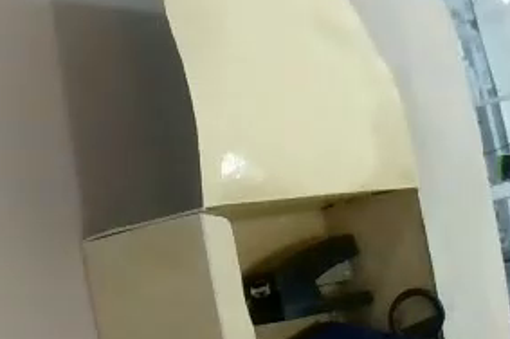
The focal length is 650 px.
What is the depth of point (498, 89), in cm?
361.0
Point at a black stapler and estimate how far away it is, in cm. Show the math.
Pixel: (303, 284)
Endpoints: (295, 247), (313, 315)
Apparent span = sqrt((313 - 295)**2 + (315 - 247)**2) = 70 px
Actual span ~ 4.8 cm
Distance from the camera = focal length * actual span / apparent span = 650 * 4.8 / 70 = 44.6 cm
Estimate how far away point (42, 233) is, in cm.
30.6
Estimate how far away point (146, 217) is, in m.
0.362
